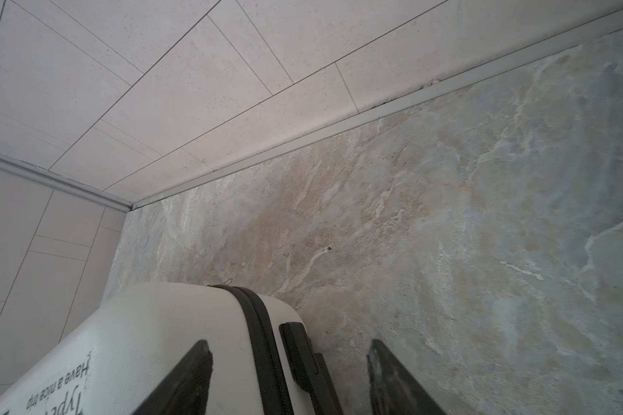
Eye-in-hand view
Work out how far the gripper fingertips are from the luggage at (222, 335). (in centimetres) Just the number.
8.3
